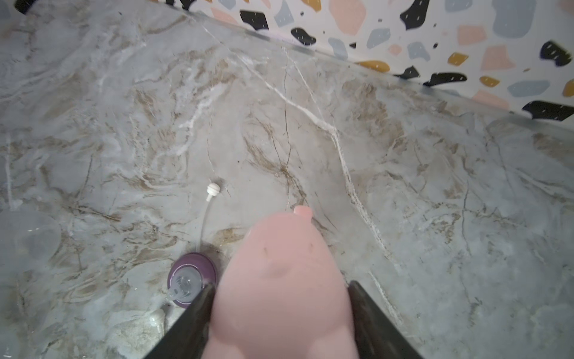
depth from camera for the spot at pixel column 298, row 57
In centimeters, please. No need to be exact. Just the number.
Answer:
36
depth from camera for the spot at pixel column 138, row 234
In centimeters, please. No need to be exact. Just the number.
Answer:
31
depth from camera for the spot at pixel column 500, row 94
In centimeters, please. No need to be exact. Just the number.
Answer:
31
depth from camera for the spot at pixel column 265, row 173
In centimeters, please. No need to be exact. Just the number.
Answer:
32
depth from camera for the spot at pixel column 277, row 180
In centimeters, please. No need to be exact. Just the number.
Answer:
31
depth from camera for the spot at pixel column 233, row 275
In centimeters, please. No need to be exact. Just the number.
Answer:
8
